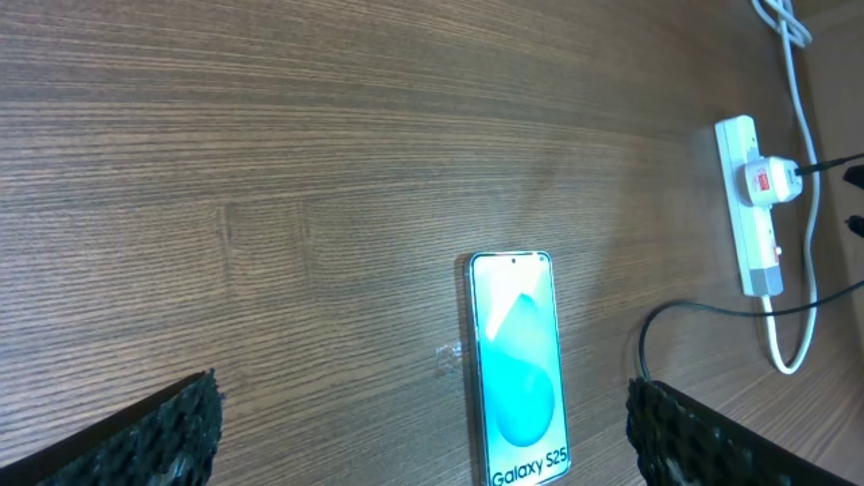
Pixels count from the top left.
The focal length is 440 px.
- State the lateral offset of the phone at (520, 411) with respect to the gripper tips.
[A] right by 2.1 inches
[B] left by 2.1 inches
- [A] right by 2.1 inches
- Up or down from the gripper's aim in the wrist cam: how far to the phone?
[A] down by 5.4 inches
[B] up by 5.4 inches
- [A] down by 5.4 inches
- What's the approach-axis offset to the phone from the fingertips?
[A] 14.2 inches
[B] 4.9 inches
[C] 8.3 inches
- [B] 4.9 inches
